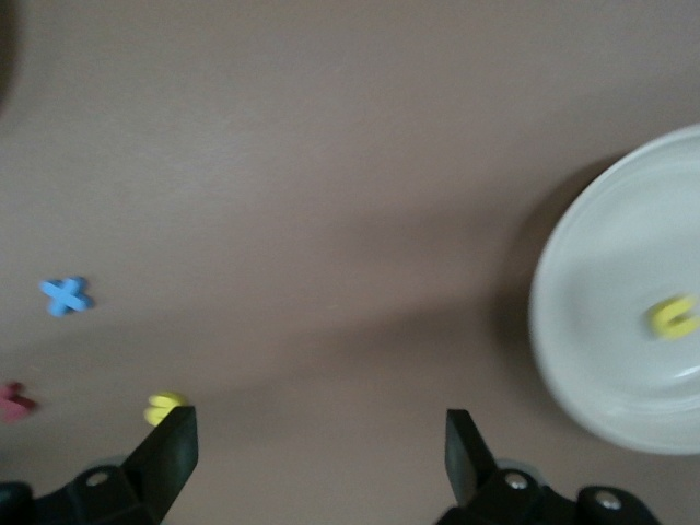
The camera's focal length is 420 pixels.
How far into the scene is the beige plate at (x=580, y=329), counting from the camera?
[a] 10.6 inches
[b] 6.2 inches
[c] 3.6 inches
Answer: a
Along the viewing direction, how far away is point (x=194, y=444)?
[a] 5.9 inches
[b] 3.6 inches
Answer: a
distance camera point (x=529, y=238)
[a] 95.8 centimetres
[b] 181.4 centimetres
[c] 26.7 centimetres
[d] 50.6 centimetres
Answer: c
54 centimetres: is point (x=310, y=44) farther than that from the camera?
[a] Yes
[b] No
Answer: b
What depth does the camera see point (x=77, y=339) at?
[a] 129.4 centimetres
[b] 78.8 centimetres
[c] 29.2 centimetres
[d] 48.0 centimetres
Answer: c
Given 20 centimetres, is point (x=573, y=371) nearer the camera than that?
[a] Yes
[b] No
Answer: b
